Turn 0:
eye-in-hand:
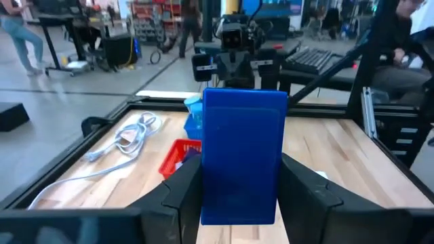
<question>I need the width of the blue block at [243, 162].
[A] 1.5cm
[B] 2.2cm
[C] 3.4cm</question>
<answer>C</answer>
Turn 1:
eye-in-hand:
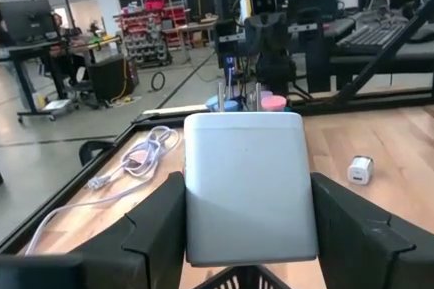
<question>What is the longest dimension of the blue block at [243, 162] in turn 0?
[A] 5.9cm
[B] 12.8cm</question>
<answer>A</answer>
